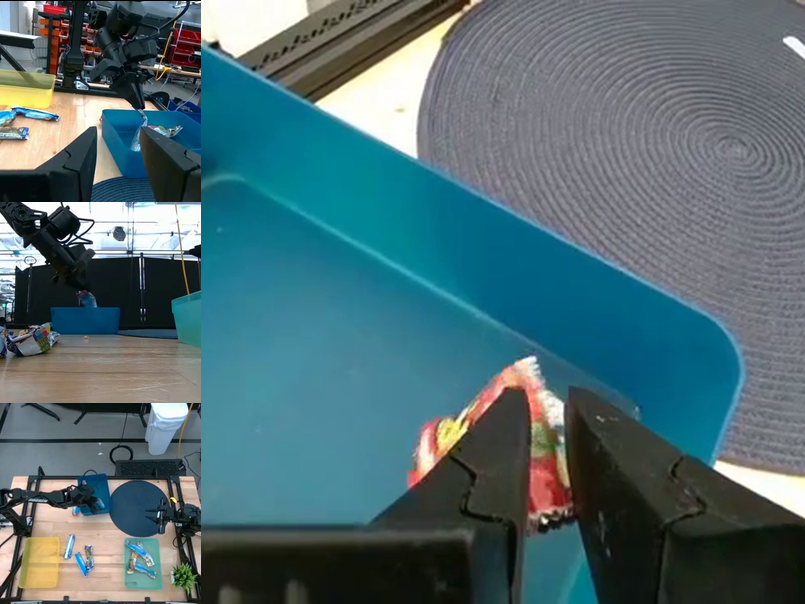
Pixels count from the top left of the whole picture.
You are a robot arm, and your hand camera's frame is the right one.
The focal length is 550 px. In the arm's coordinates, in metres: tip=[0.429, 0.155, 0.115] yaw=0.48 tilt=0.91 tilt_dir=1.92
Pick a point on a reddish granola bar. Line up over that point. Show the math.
Reddish granola bar: at (545, 477)
Going straight down, the gripper lands at: (469, 516)
Gap right in the image: about -0.001 m
Gap up in the image: about -0.015 m (measured in the arm's xy plane; from this camera angle, the point appears above the landing spot)
Image right, in the arm's axes = (cos(yaw), sin(yaw)) = (cos(0.48), sin(0.48)) = (0.887, 0.462)
Image up, in the arm's axes = (-sin(yaw), cos(yaw)) = (-0.462, 0.887)
Move = gap right * image right + gap up * image up = -0.001 * (0.887, 0.462) + (-0.015) * (-0.462, 0.887) = (0.006, -0.014) m
Goal = tip + move = (0.429, 0.155) + (0.006, -0.014) = (0.435, 0.141) m
Length of the move = sqrt(0.006^2 + (-0.014)^2) = 0.015 m
Lined up before the move (within 0.02 m)? 0.015 < 0.02, so yes
